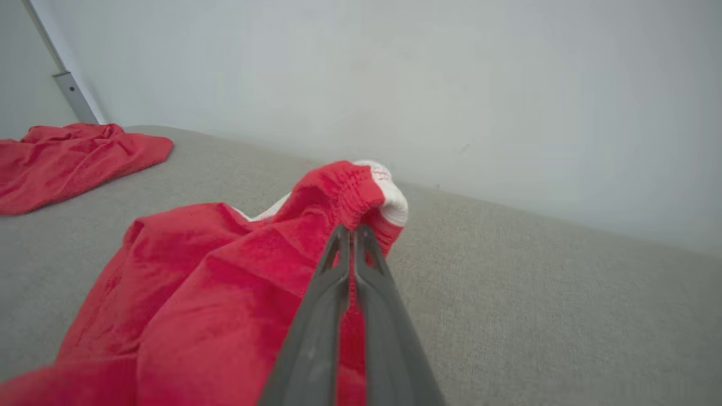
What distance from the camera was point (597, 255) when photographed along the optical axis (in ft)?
0.827

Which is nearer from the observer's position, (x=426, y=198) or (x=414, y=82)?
(x=426, y=198)

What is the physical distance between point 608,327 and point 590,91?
284 millimetres

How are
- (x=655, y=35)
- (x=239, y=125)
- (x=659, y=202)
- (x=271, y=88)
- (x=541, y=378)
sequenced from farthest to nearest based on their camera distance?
(x=239, y=125) → (x=271, y=88) → (x=659, y=202) → (x=655, y=35) → (x=541, y=378)

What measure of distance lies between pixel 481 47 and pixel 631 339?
34.1 cm

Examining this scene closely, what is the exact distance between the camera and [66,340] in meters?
0.161

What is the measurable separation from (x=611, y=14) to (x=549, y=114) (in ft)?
0.393

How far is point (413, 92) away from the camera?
0.417 meters

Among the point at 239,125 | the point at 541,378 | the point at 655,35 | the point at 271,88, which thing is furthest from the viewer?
the point at 239,125

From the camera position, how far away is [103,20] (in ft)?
1.957

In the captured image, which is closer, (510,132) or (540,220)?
(540,220)

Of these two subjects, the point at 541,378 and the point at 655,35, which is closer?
the point at 541,378

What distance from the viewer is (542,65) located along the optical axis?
33.3 centimetres

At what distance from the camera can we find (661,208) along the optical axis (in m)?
0.358

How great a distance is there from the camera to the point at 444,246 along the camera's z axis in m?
0.249

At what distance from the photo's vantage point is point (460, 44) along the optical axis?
35.8 centimetres

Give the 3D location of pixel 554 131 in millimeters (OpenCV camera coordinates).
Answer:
(265, -95, 368)

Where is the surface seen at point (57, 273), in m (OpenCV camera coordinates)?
(-0.251, 0.060, 0.218)

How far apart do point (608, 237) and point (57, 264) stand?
52.2 cm

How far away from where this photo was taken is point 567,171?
0.387m

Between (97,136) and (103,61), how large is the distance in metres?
0.520

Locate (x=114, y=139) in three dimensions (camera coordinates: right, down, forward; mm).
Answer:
(-325, -83, 357)

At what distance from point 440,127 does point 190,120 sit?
0.591 meters
